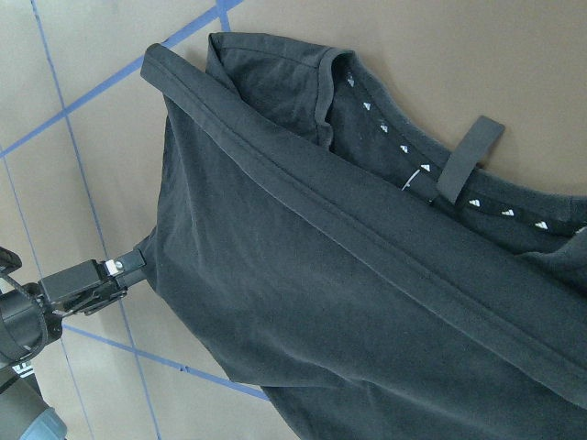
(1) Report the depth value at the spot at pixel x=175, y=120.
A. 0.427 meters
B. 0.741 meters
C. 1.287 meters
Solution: A
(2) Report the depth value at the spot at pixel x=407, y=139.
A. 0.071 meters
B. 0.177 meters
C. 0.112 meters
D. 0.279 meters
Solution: D
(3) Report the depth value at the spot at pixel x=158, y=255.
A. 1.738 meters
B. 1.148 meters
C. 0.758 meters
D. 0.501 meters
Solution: D
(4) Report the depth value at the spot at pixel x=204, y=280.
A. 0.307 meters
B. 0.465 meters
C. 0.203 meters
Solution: B
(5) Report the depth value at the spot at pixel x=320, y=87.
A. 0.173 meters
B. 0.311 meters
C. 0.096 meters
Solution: B
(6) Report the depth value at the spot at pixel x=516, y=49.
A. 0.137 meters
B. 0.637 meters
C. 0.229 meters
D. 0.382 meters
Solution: C
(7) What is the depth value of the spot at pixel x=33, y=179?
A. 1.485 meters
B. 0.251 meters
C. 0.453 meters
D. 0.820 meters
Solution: D
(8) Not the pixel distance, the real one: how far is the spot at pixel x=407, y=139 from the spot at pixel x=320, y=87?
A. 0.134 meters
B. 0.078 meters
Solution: B
